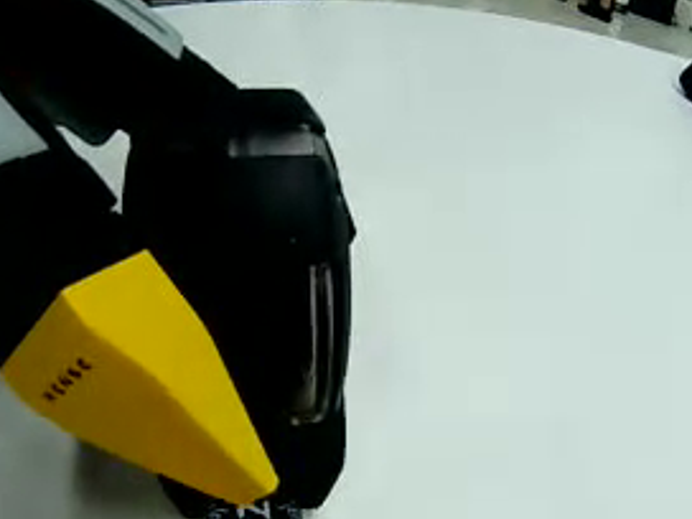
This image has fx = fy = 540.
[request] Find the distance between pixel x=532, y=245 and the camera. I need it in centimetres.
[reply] 22.1
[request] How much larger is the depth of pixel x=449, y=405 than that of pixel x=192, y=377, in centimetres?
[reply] 8.0
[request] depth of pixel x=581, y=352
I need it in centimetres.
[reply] 18.2
